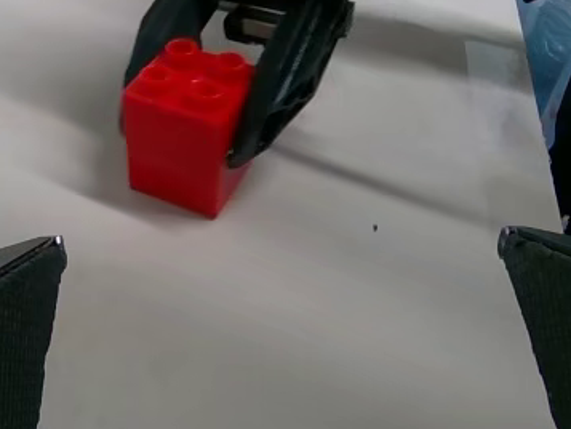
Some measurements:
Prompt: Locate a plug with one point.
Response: not in this picture

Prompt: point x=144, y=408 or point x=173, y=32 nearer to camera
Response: point x=144, y=408

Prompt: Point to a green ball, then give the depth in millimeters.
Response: green ball not visible

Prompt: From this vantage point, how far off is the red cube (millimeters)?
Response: 176

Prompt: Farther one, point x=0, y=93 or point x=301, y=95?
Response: point x=0, y=93

